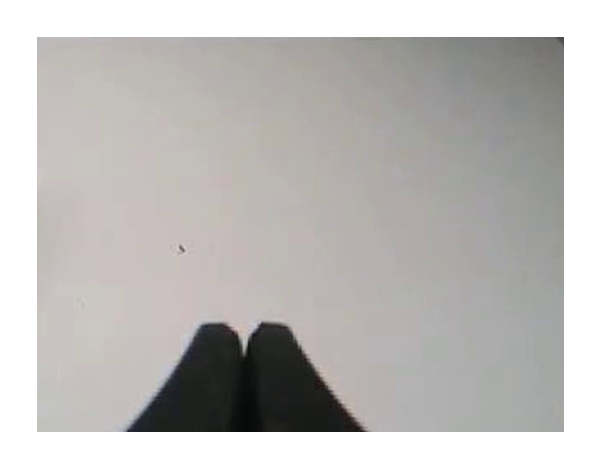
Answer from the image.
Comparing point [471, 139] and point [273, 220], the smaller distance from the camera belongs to point [273, 220].
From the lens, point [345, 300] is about 42 centimetres away.
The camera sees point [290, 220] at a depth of 47 centimetres.
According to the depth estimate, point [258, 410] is 9 centimetres from the camera.
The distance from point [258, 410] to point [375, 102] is 52 centimetres.
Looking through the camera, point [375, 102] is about 60 centimetres away.
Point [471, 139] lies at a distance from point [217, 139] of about 17 centimetres.
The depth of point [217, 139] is 54 centimetres.
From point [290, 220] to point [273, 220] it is 1 centimetre.
